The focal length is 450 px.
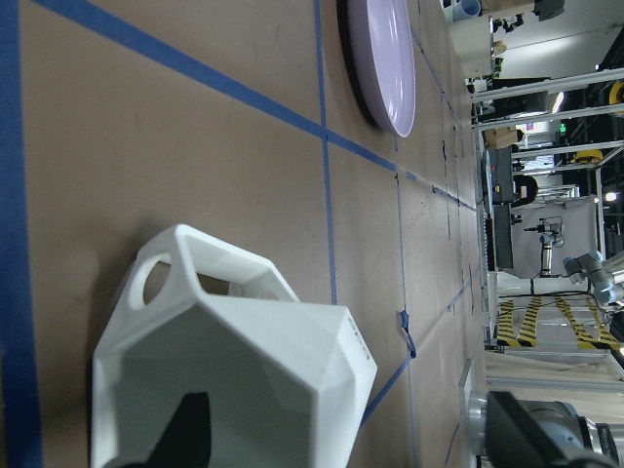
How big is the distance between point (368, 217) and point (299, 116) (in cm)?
16.0

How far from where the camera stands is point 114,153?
158 millimetres

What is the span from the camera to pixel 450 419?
88.4cm

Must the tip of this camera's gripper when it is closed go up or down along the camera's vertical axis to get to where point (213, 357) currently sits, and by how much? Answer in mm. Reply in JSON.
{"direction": "up", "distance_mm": 23}

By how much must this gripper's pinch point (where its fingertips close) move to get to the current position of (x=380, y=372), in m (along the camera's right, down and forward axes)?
(0.052, 0.079, 0.285)

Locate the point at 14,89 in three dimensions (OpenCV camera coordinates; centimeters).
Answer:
(-8.5, -4.1, 12.6)

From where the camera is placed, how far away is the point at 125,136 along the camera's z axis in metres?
0.163

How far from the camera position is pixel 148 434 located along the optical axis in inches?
5.49

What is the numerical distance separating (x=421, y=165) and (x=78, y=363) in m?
0.663

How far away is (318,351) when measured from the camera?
14.3cm

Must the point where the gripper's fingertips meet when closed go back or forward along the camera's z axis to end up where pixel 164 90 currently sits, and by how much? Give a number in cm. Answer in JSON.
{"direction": "forward", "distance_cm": 2.2}

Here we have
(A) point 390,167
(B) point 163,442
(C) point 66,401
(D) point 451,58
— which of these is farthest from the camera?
(D) point 451,58

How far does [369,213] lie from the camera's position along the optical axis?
44.2 centimetres

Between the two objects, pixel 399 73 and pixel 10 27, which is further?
pixel 399 73

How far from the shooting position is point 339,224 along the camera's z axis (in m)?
0.363

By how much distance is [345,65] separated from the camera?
15.68 inches

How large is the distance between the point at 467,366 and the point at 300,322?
1128 millimetres

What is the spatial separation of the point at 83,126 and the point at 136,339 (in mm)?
71

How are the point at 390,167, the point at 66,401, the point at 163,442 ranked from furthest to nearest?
1. the point at 390,167
2. the point at 66,401
3. the point at 163,442

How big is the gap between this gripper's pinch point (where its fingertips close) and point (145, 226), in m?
0.098

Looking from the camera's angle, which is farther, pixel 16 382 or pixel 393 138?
pixel 393 138

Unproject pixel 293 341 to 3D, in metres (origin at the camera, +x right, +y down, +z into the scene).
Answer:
(-0.007, 0.034, 0.139)

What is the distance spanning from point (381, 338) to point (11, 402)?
37.3 cm

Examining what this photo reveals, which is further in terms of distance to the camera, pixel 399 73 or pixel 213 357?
pixel 399 73

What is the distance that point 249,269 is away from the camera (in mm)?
207

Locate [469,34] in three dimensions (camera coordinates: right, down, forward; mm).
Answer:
(507, -658, 1490)

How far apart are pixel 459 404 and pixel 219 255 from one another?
0.979 metres
